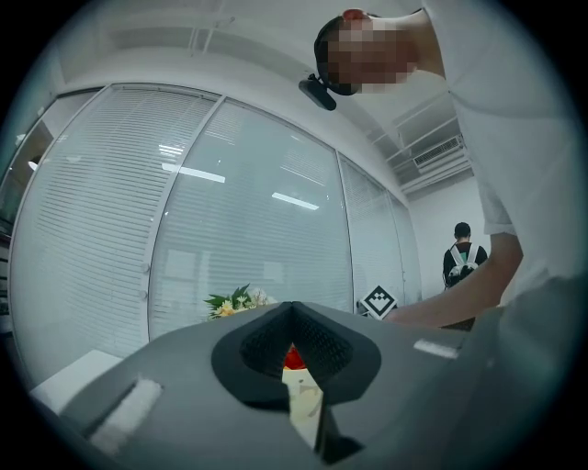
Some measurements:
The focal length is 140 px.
Find the depth of the spot at (303, 157). (in cm) Roughly is fine.
=> 95 cm
Depth of the spot at (404, 157) from the viewer? (in cm) Roughly is fine.
=> 226 cm
distance camera the spot at (277, 125)
(in cm) Roughly is fine.
=> 92 cm
In three-dimensional space, how far apart are the spot at (352, 217) and the spot at (254, 283)? (in cm) Roughly is fine.
=> 88 cm
Who's closer to the camera, the spot at (352, 217) or the spot at (254, 283)?
=> The spot at (254, 283)
